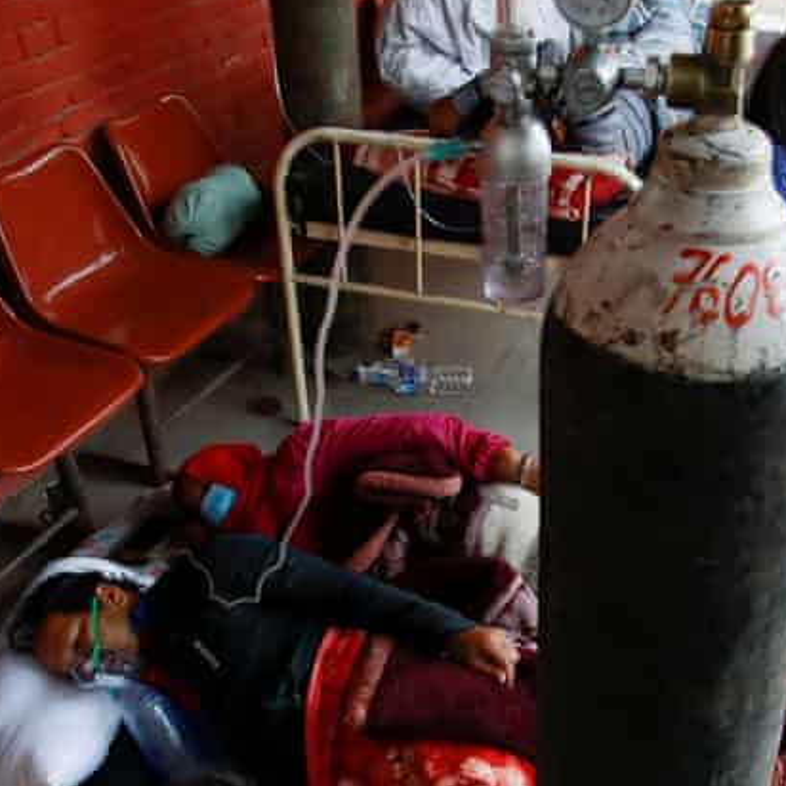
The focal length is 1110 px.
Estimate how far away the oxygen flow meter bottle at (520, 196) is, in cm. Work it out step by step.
Edge pixels: (518, 113), (512, 306)
Actual size ≈ 29.9 cm
Size in pixels = √((518 - 512)² + (306 - 113)²) = 193 px
Distance from the camera = focal length · actual size / size in pixels = 1110 · 29.9 / 193 = 172.0 cm
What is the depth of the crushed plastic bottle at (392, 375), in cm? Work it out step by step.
Edge pixels: (354, 371), (421, 380)
Actual size ≈ 21.3 cm
Size in pixels = √((421 - 354)² + (380 - 371)²) = 68 px
Distance from the camera = focal length · actual size / size in pixels = 1110 · 21.3 / 68 = 347.7 cm
